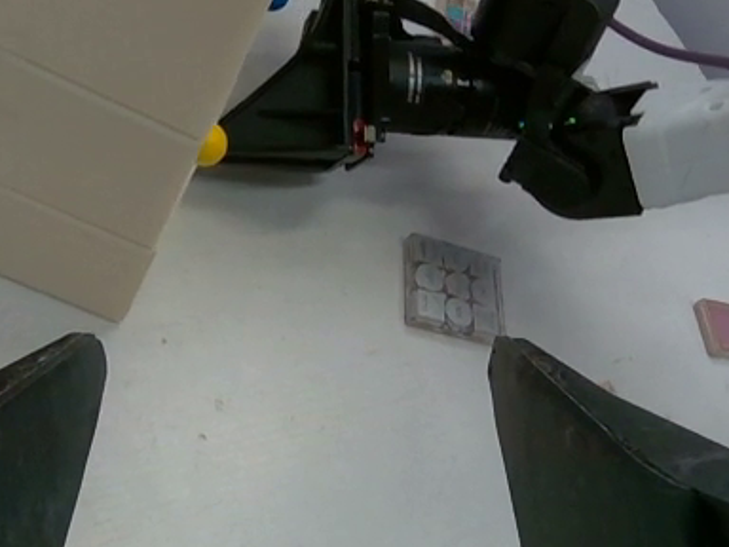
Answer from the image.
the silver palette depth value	0.49 m
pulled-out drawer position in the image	No pulled-out drawer in view
